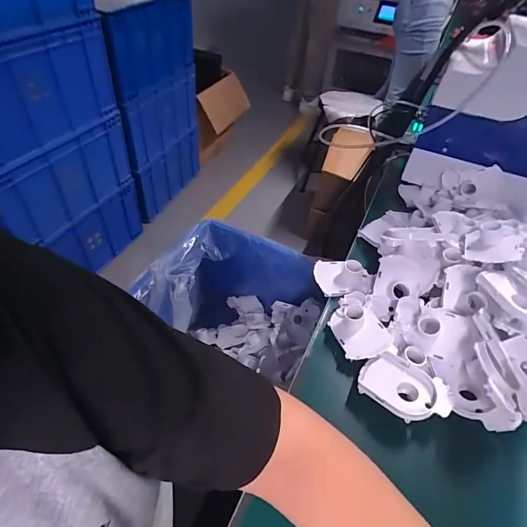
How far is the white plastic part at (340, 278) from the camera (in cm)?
54.4
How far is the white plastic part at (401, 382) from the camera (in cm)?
41.2
